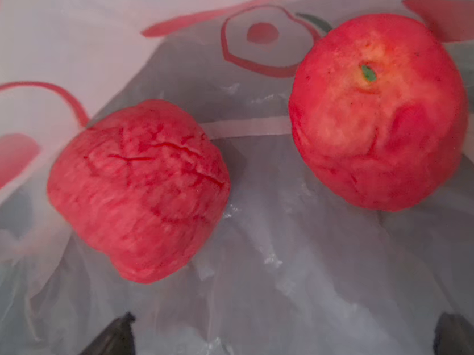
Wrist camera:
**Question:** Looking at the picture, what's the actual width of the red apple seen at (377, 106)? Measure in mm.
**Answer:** About 67 millimeters across.

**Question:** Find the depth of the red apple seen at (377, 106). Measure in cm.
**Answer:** That's 13.9 centimeters.

